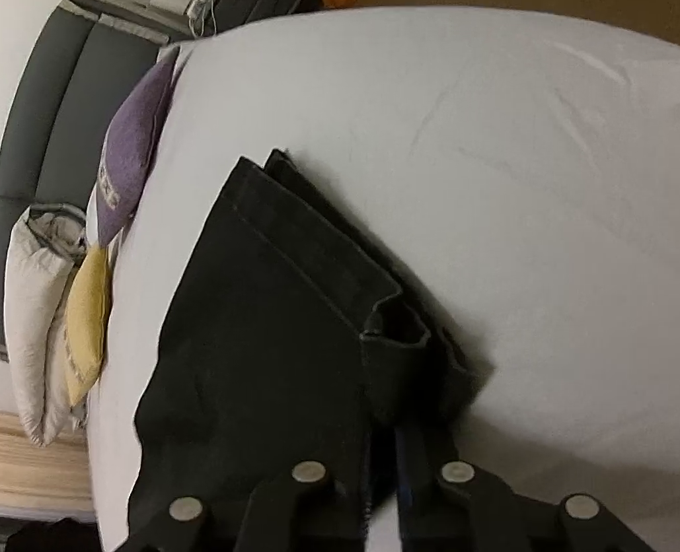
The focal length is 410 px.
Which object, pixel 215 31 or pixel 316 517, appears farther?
pixel 215 31

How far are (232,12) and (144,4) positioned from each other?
0.620m

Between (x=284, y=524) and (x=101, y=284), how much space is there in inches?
48.42

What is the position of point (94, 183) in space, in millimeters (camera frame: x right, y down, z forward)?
(-1279, -486, 1820)

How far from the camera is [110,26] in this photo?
1547 mm

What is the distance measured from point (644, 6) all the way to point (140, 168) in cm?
120.7

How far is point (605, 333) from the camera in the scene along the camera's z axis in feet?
0.379

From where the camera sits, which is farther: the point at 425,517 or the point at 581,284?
the point at 581,284

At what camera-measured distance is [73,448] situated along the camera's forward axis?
241.6cm

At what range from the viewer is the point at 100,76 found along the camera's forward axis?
1.630 m

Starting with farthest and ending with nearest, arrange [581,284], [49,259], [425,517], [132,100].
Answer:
[49,259] → [132,100] → [581,284] → [425,517]

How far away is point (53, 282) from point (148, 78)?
3.161ft

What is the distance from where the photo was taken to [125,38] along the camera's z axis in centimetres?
160.2

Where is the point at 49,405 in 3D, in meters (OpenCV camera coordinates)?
(-1.425, 0.595, 1.546)

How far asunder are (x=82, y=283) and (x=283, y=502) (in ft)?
4.197

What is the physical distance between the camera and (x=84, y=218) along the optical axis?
5.995 ft

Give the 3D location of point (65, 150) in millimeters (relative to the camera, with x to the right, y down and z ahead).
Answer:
(-1429, -651, 1706)

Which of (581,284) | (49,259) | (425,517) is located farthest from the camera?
(49,259)

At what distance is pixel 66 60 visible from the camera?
4.997 feet

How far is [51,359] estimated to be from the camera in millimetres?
1495

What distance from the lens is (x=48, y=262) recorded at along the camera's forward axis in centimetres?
139.7

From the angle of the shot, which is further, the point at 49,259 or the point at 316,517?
the point at 49,259

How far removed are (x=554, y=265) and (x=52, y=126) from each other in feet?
7.553
